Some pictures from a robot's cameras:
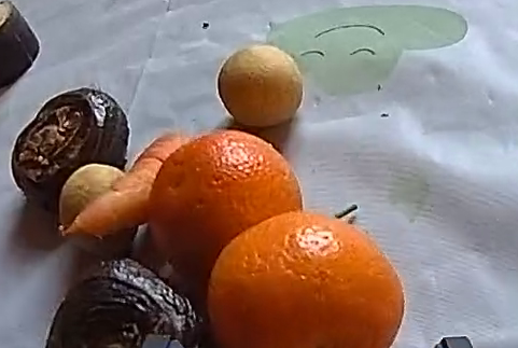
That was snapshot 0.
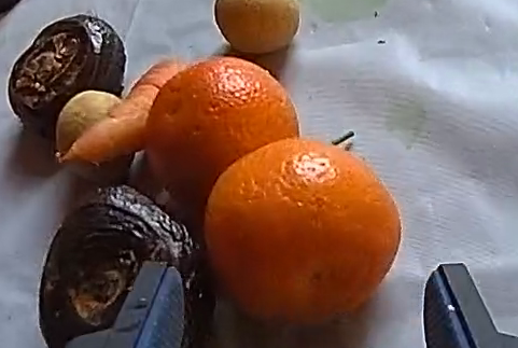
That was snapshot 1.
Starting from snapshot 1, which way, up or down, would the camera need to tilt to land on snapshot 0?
up

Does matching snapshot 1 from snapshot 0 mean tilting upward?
no

